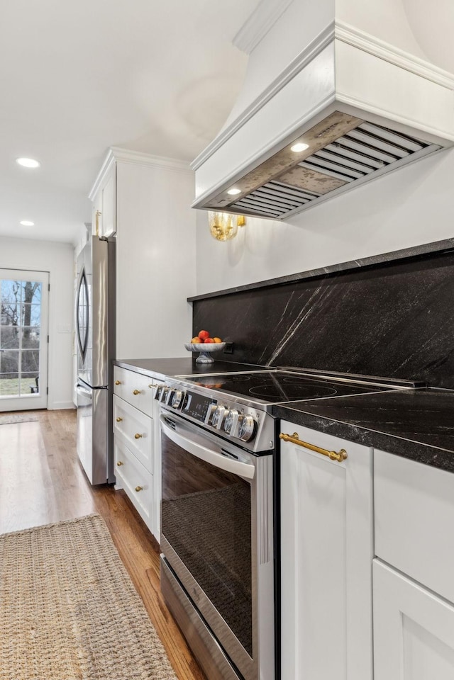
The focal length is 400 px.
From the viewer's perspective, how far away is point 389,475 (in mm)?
708

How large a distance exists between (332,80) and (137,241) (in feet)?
7.07

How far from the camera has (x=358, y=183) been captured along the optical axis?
5.24 feet

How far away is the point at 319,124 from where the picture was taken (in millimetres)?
1183

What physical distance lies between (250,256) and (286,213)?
0.45m

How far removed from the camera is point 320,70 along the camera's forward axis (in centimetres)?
111

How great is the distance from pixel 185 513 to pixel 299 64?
1.51m

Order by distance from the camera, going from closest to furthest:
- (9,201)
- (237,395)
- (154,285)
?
(237,395)
(154,285)
(9,201)

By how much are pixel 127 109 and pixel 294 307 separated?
1.55m

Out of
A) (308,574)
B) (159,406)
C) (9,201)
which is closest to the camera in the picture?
(308,574)

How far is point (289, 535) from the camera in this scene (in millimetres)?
974

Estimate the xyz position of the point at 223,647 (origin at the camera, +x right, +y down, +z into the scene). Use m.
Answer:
(-0.01, 0.92, 1.20)

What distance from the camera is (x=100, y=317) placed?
2.87m

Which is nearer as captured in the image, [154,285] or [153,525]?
[153,525]

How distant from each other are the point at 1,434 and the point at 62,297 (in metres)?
2.29

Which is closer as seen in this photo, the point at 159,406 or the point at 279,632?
the point at 279,632

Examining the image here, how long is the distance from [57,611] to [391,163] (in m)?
2.13

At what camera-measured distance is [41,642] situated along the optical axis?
1.44 metres

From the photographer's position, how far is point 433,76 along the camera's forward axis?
1.21 m

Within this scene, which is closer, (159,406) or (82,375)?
(159,406)

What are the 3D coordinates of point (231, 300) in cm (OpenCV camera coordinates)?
(3, -26, 265)

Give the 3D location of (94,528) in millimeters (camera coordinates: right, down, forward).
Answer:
(-749, 1066, 2273)

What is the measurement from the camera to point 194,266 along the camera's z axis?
321 centimetres
